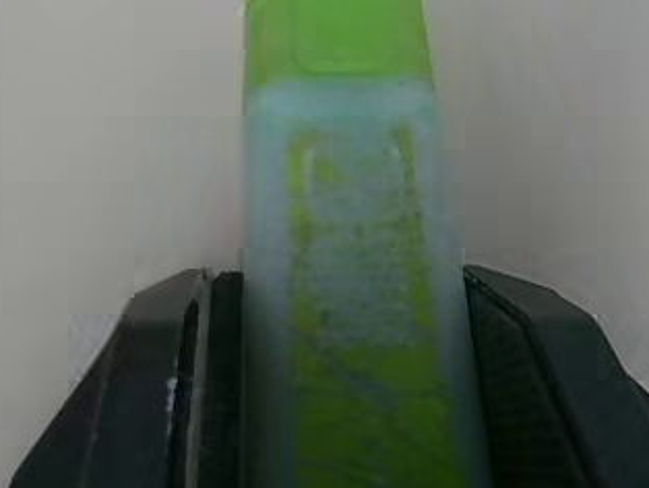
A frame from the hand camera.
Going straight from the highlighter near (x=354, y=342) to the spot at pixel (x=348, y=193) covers 0.7 in.
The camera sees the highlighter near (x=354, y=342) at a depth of 3.1 in.
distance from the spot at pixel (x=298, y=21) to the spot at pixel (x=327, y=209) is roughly 1.0 in
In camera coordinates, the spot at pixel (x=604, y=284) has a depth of 4.4 in.
